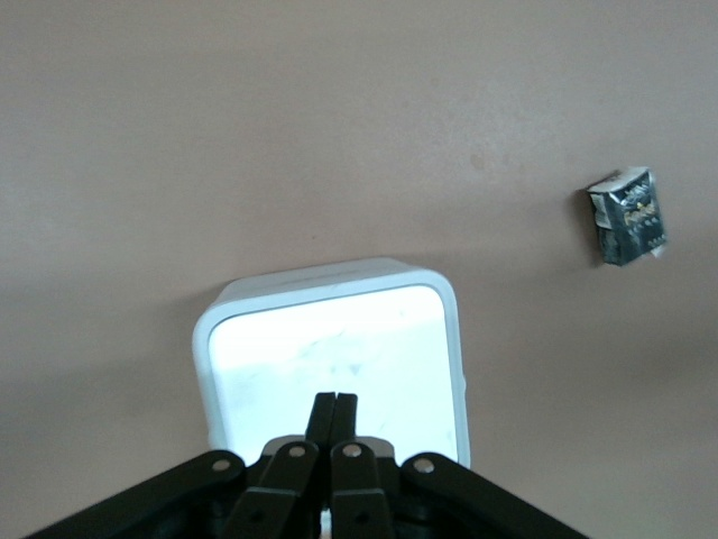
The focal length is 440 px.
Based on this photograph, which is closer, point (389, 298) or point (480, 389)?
point (389, 298)

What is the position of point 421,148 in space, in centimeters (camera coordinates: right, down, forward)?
(4.8, -10.3, 35.8)

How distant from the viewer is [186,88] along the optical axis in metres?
0.319

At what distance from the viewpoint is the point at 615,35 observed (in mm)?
378

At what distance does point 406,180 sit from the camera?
35.9cm

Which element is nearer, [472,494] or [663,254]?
[472,494]

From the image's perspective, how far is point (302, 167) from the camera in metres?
0.342

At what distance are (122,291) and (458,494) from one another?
0.310 m

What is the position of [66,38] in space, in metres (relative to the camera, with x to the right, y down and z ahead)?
(-0.206, -0.164, 0.301)

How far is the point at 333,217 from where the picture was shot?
35.2 cm

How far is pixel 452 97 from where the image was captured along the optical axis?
0.357 meters

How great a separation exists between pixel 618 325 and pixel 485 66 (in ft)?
0.891

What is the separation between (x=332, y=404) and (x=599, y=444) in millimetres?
395

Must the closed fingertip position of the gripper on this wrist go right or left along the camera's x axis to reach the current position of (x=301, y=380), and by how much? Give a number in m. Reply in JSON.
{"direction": "left", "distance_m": 0.024}

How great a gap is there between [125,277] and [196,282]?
0.052 m

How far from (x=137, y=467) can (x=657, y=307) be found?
1.623 ft

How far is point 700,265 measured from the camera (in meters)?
0.427

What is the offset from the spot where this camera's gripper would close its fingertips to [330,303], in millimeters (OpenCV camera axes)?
(-7, -46, 77)

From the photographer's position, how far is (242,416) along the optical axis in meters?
0.241

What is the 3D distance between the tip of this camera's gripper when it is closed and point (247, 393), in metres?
0.093

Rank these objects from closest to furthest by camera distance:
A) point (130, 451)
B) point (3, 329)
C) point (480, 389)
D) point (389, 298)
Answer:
point (389, 298) < point (3, 329) < point (130, 451) < point (480, 389)

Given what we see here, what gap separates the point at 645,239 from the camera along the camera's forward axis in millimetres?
375

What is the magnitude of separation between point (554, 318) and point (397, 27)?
28.7 cm

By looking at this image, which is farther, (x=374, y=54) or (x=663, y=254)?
(x=663, y=254)

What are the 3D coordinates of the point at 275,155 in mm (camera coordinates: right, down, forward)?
(-68, -92, 337)

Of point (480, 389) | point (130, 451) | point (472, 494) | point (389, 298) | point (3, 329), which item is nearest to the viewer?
point (472, 494)

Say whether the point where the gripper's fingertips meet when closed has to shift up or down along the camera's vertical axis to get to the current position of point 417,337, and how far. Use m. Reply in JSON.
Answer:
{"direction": "up", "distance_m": 0.026}
